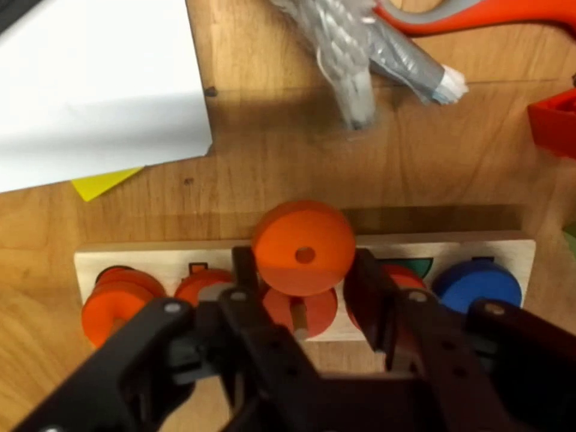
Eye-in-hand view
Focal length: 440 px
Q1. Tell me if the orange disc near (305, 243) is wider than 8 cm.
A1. No.

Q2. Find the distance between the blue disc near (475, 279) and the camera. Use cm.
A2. 18.9 cm.

